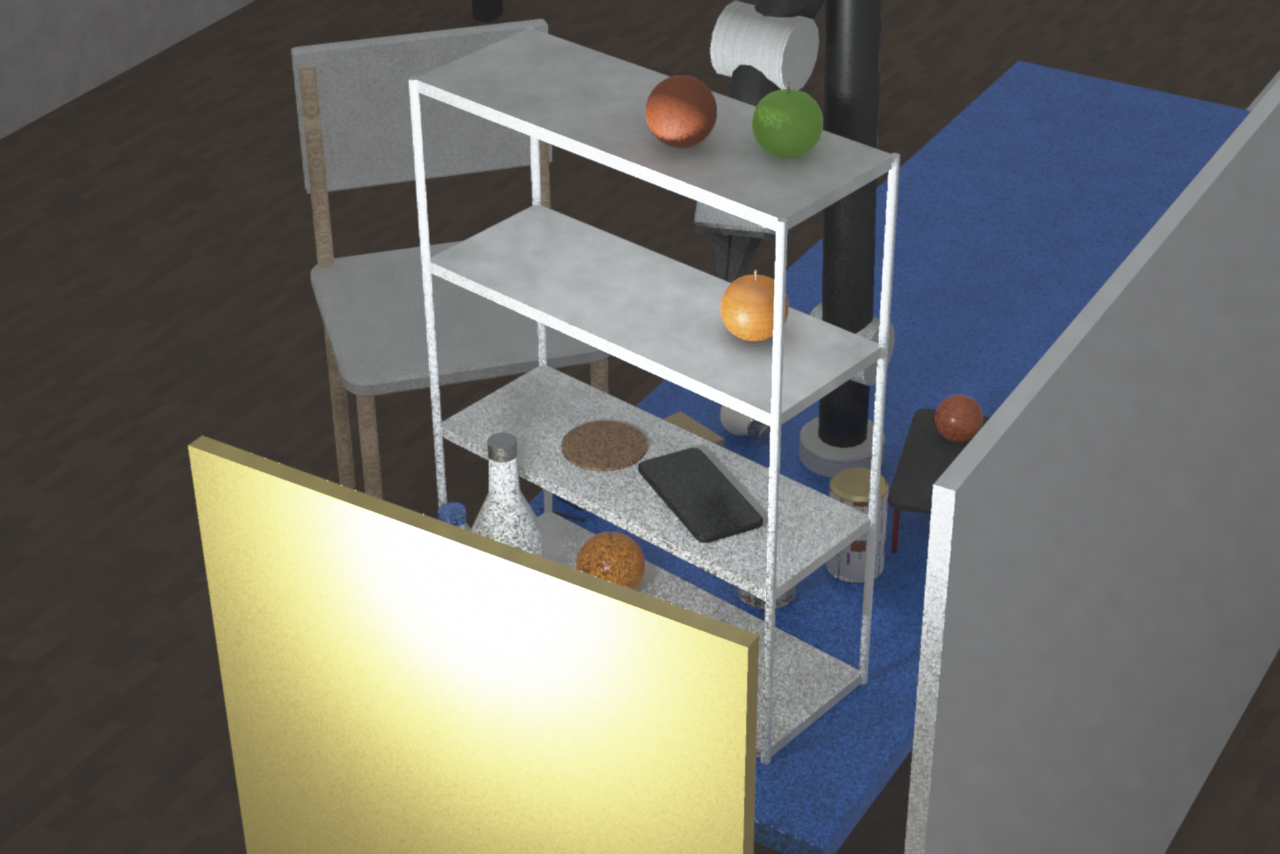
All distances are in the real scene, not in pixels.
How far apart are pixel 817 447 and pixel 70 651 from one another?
1500 millimetres

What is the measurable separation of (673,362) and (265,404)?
2.234 meters

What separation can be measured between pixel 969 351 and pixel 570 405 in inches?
28.85

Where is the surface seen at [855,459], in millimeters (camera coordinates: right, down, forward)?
(263, 40, 2678)

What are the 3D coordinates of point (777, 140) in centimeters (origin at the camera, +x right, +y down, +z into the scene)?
(12.5, -26.0, 199.6)

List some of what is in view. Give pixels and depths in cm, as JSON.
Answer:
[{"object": "phone", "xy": [700, 495], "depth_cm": 227.6}, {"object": "ball", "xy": [681, 111], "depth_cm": 200.3}]

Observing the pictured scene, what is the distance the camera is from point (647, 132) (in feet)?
6.812

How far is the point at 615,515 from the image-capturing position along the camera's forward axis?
2263mm

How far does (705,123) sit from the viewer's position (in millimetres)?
2015

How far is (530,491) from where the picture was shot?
3.970 metres

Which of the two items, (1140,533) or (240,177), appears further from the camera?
(240,177)

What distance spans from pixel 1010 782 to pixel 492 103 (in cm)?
87.8

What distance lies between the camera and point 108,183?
197.60 inches

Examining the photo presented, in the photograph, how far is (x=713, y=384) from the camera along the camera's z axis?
2.086 metres

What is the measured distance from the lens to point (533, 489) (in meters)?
3.975

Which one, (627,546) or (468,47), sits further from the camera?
(468,47)

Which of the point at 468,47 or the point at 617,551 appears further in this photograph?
the point at 468,47

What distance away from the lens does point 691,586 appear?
2.497 m
